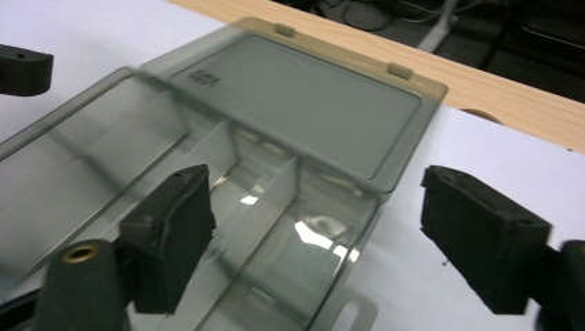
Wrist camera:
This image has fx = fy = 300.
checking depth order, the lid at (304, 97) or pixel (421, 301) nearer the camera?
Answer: Pixel (421, 301).
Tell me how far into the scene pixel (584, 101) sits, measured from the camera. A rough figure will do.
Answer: Somewhere near 1158 millimetres.
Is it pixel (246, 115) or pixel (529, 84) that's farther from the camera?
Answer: Pixel (529, 84), by depth.
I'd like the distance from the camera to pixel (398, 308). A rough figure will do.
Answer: Looks like 155 millimetres.
